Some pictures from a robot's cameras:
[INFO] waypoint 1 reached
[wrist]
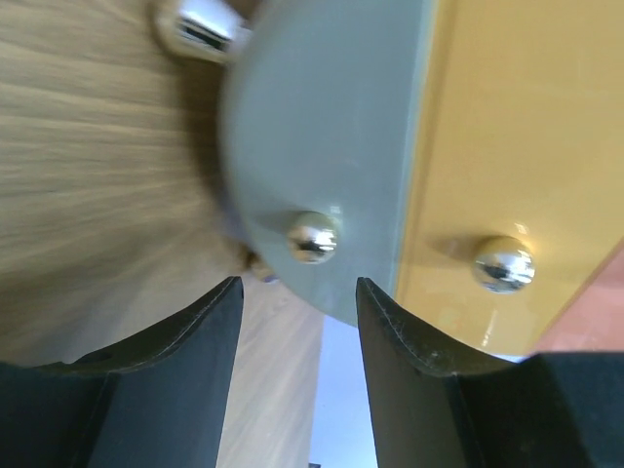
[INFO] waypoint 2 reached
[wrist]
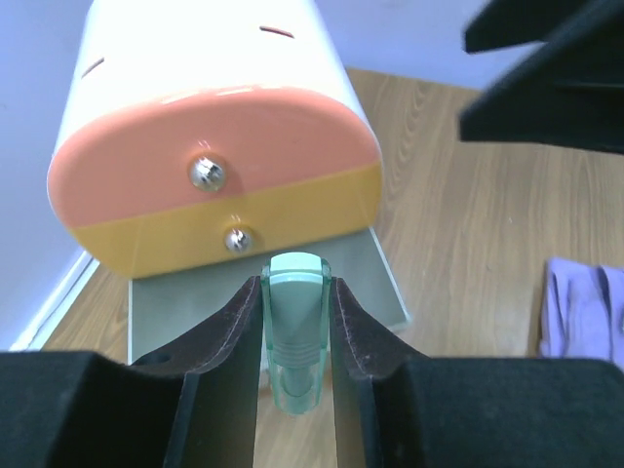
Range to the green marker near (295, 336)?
0.143 meters.

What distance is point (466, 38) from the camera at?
0.189 meters.

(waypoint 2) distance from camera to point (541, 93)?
0.131 meters.

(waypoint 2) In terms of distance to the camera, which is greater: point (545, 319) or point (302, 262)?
Point (545, 319).

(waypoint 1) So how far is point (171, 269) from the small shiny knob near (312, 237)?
0.065 meters.

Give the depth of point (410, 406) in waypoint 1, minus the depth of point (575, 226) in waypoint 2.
-0.359 meters.

